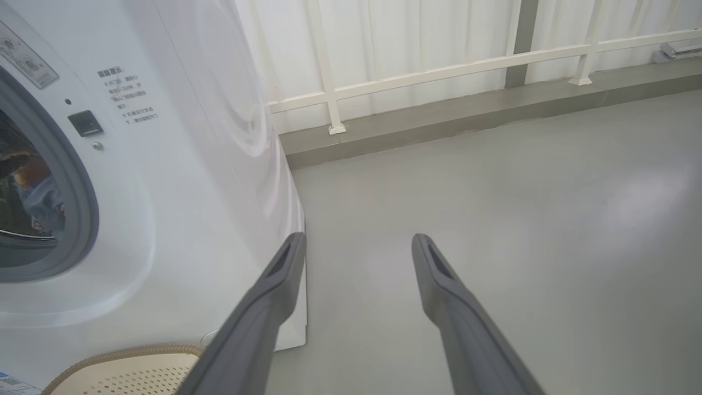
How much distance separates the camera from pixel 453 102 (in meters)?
1.258

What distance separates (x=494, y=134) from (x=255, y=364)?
1.277 meters

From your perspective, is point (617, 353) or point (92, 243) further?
point (617, 353)

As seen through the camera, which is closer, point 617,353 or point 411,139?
point 617,353

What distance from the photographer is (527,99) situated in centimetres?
115.2

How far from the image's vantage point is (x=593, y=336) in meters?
0.454

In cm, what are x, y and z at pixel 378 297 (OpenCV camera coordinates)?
(6.6, 17.2, 59.6)

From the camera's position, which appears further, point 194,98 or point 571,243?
point 571,243

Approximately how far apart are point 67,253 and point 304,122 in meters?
1.049

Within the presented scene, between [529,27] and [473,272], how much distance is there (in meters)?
1.108

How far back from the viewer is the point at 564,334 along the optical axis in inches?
18.40

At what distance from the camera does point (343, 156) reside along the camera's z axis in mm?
1147

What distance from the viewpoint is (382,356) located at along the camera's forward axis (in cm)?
49.4

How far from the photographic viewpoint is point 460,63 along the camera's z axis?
3.760 ft

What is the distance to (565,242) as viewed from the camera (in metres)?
0.624

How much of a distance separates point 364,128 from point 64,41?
1.065 metres

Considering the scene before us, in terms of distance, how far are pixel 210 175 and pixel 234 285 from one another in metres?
0.172

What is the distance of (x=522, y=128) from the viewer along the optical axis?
1.106m

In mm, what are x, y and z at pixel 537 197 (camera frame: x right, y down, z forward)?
(545, -63, 763)

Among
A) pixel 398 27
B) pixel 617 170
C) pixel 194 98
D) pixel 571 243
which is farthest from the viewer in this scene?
pixel 398 27

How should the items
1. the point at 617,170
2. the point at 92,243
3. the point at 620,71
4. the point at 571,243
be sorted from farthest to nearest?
the point at 620,71
the point at 617,170
the point at 571,243
the point at 92,243

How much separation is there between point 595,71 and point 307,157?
148.2 centimetres

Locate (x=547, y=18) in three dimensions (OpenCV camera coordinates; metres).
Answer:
(0.821, -0.828, 1.057)
